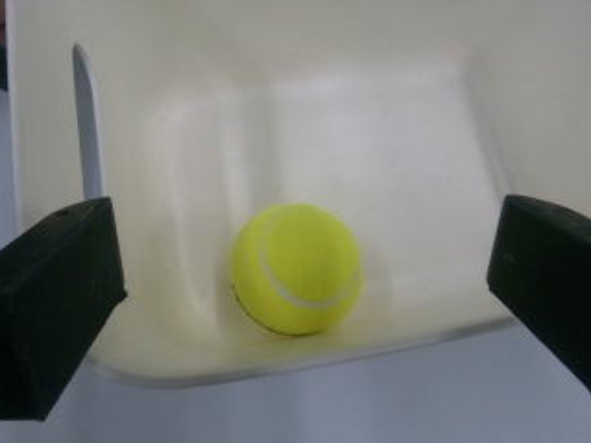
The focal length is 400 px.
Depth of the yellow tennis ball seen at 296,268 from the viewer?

around 20.3 centimeters

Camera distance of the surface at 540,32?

around 24.4 centimeters

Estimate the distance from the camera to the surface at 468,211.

around 26.5 centimeters

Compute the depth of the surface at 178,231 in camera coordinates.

around 24.1 centimeters

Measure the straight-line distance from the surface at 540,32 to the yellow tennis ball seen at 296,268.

around 20.3 centimeters

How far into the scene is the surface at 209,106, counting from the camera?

around 26.0 centimeters

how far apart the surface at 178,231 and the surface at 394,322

around 13.8 centimeters

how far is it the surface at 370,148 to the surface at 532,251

around 19.4 centimeters

